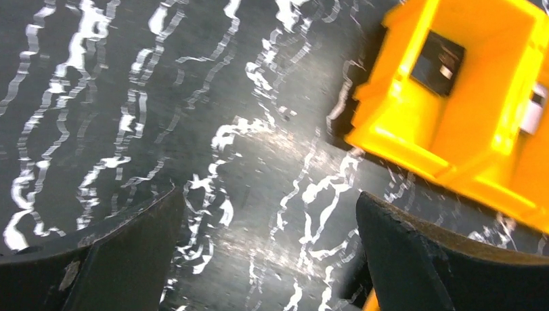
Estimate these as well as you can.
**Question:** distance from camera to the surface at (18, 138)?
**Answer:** The camera is 25.4 cm from the surface at (18, 138).

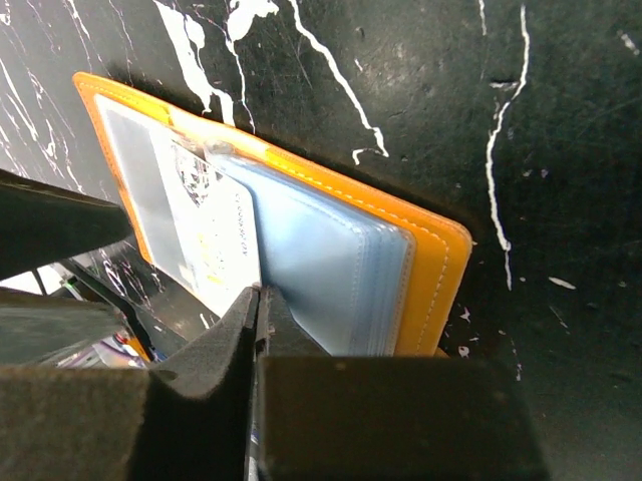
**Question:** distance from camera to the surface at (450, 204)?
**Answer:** The camera is 9.4 cm from the surface at (450, 204).

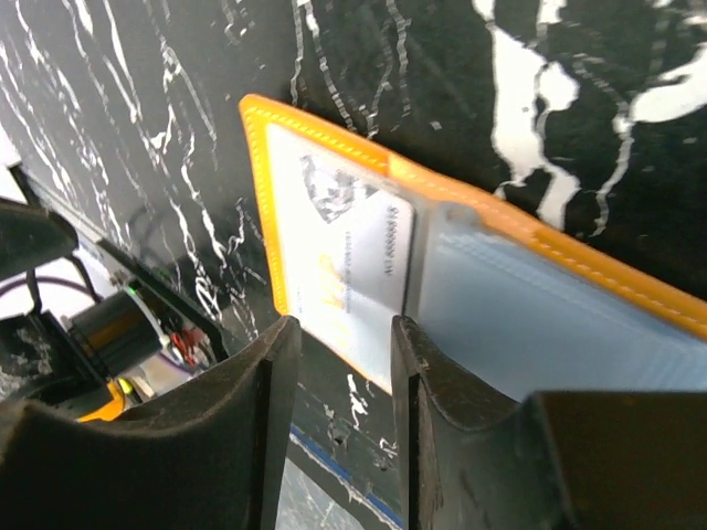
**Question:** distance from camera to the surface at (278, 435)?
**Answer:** The camera is 11.7 cm from the surface at (278, 435).

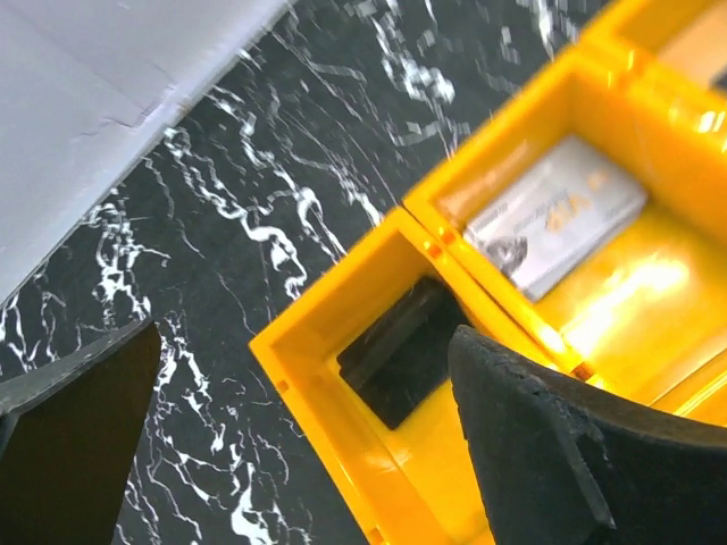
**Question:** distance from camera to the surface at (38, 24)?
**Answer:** The camera is 35.8 cm from the surface at (38, 24).

